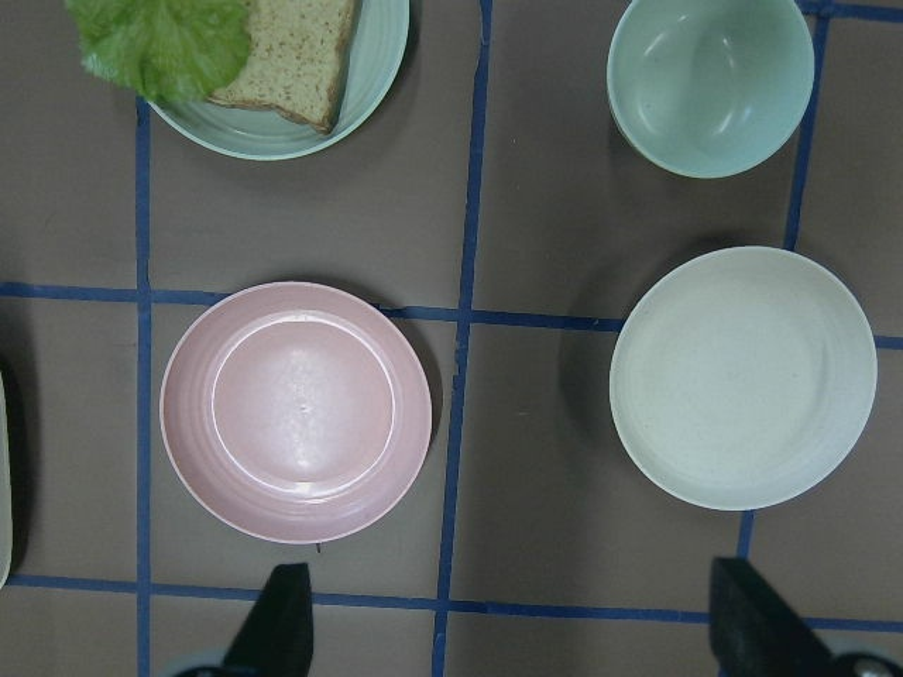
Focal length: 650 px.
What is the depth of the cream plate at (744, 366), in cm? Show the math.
True span ≈ 19.8 cm
Opposite edges: (610, 377), (875, 377)
Span in the image = 875 − 610 = 265 px
Distance from the camera = focal length × true span / span in the image = 650 × 19.8 / 265 = 48.6 cm
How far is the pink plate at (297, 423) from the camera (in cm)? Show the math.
True span ≈ 20.5 cm
Opposite edges: (160, 412), (431, 412)
Span in the image = 431 − 160 = 271 px
Distance from the camera = focal length × true span / span in the image = 650 × 20.5 / 271 = 49.2 cm
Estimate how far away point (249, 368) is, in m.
0.504
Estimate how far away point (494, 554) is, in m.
0.535
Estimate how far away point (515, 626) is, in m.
0.545
